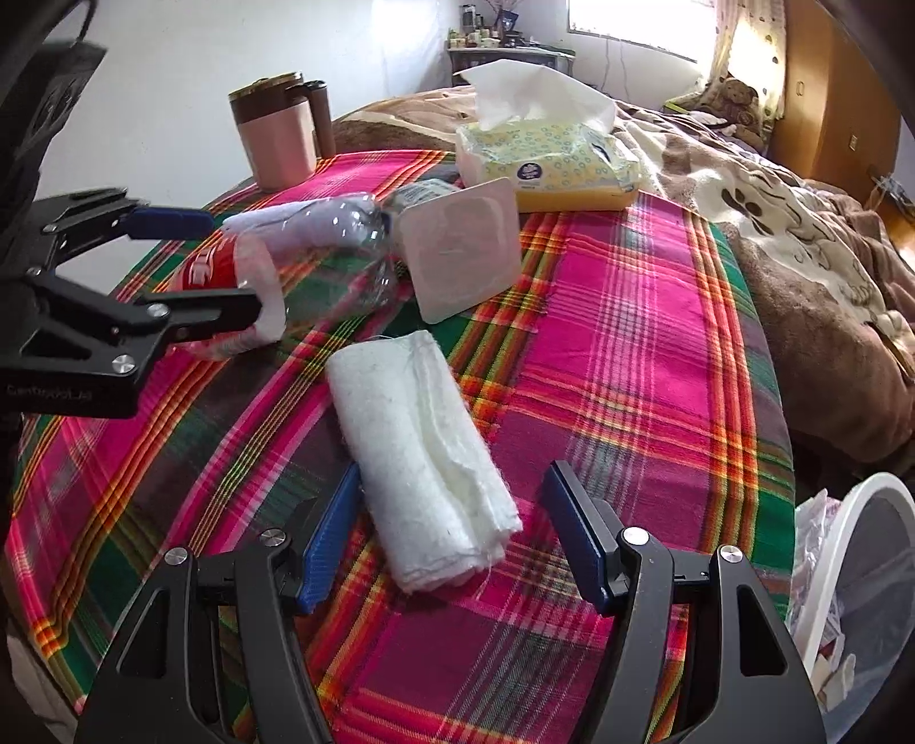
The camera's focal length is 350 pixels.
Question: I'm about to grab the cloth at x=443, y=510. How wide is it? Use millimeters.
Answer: 41

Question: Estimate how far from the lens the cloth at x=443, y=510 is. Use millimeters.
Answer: 95

